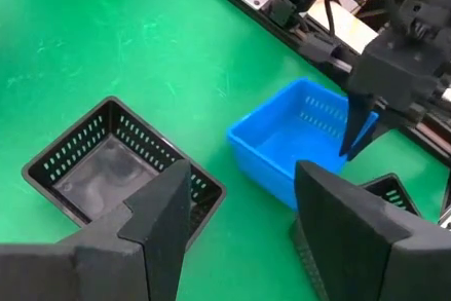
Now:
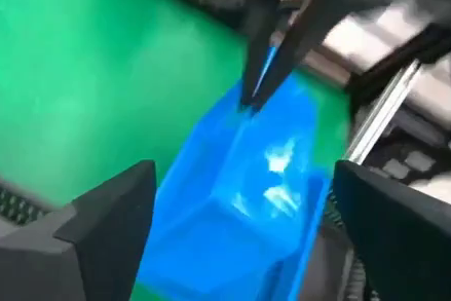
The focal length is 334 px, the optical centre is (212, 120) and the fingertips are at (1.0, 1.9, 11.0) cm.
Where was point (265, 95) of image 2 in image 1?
[358, 148]
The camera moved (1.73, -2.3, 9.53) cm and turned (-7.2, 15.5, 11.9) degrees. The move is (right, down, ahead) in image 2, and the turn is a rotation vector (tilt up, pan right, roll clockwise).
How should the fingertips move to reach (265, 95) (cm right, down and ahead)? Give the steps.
In image 1: (358, 148)
Lens distortion: small
Without the rotation = (358, 148) rotated by (7.2, -15.5, -11.9) degrees = (258, 86)
Disparity in y = 86 - 95 = -9 px, too small to triangulate
Estimated depth ≈ 17.3 cm
Right of the camera = (x - centre x) × depth / focal length = (265 - 212) × 17.3 / 334 = 2.7 cm
Down from the camera = (y - centre y) × depth / focal length = (95 - 120) × 17.3 / 334 = -1.3 cm
From the fingertips = (right, down, depth) - fingertips = (2.7, -1.3, 17.3) - (1.0, 1.9, 11.0) = (1.7, -3.2, 6.3) cm
If I closed now, would that point be between the fingertips? no
